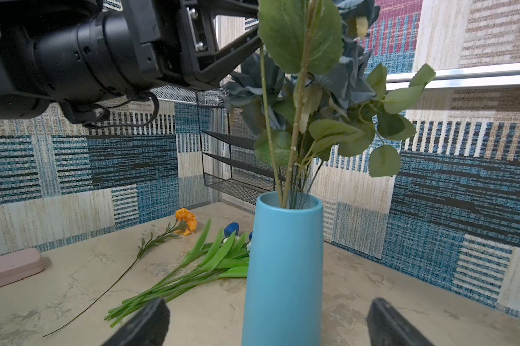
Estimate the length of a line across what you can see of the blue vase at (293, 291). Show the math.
Real size: about 8.2 cm
Edges: (246, 290), (322, 292)
Apparent size = sqrt((322 - 246)^2 + (292 - 290)^2) = 76 px
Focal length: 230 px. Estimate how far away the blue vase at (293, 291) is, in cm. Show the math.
Distance = focal length * real size / apparent size = 230 * 8.2 / 76 = 24.8 cm
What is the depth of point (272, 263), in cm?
22.4
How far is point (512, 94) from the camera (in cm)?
39.0
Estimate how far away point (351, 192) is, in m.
0.603
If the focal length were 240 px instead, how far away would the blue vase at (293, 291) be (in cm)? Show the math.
Distance = focal length * real size / apparent size = 240 * 8.2 / 76 = 25.9 cm
